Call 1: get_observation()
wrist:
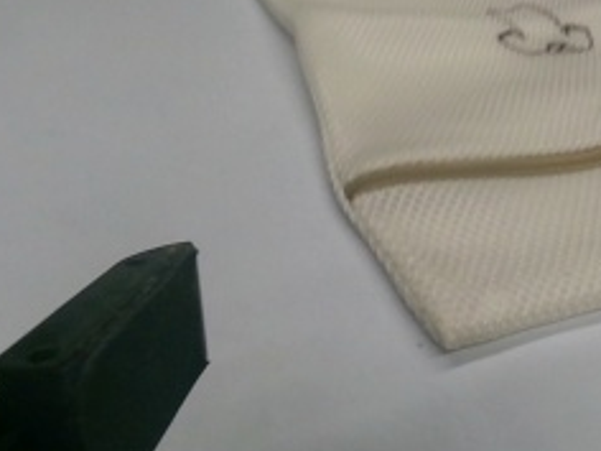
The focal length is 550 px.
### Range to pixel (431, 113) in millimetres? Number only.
258

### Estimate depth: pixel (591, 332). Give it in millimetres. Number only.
170

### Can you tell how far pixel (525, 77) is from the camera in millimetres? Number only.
279

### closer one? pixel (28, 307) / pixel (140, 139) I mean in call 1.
pixel (28, 307)

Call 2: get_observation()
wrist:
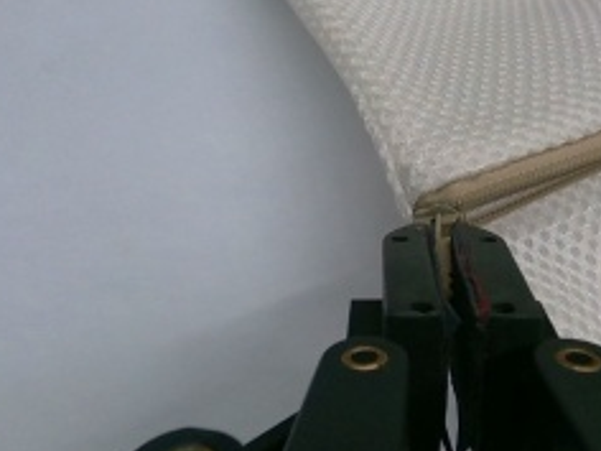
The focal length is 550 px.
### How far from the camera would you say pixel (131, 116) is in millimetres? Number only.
171

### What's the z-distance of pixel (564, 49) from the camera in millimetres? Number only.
161

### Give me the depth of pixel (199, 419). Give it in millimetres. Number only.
126

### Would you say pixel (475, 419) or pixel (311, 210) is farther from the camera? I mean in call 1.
pixel (311, 210)

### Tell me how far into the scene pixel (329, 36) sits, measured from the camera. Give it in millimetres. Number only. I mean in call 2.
160

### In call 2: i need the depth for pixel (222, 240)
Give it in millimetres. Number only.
150

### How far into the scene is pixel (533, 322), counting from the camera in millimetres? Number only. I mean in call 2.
72

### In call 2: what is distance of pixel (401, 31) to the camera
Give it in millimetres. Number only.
167

